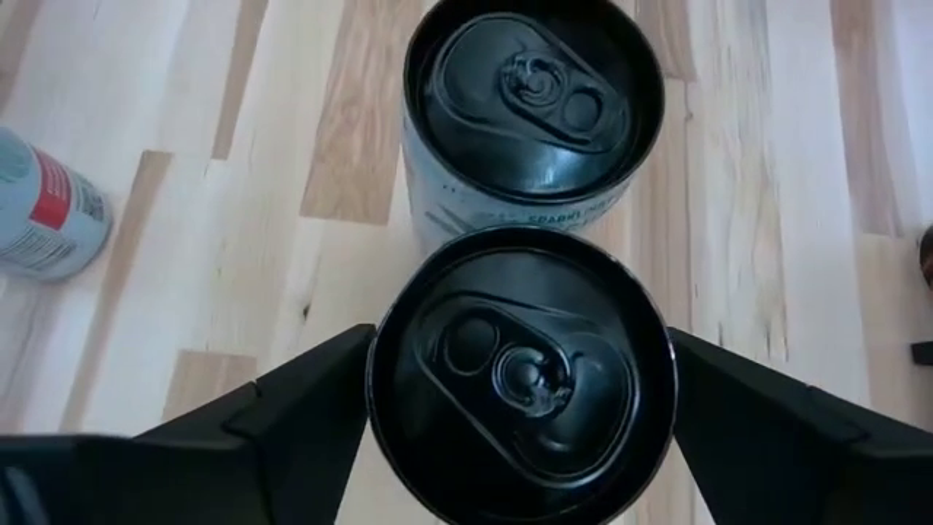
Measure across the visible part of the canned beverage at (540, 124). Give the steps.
Physical size ≈ 5.2 cm
Edge pixels: (404, 124), (659, 124)
Size in pixels = 659 - 404 = 255 px
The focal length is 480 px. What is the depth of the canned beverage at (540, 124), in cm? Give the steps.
Depth = focal length × physical size / size in pixels = 480 × 5.2 / 255 = 9.8 cm
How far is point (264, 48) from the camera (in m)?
0.27
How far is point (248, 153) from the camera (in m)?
0.25
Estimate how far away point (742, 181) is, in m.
0.27
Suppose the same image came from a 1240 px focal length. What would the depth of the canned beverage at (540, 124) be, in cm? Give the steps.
Depth = focal length × physical size / size in pixels = 1240 × 5.2 / 255 = 25.3 cm
